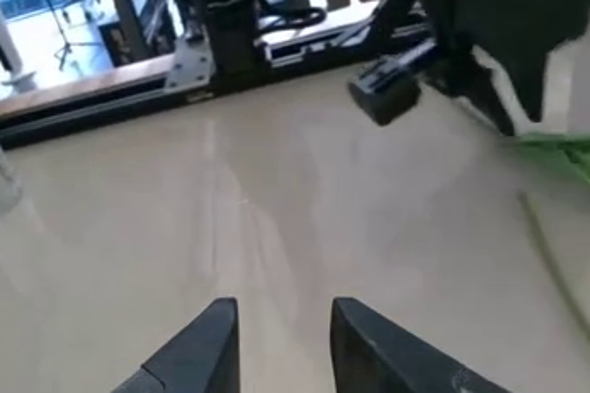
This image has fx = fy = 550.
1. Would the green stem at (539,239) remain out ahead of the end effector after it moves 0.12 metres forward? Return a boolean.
true
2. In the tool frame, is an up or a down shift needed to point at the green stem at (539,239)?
down
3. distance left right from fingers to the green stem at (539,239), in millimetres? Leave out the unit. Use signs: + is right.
161
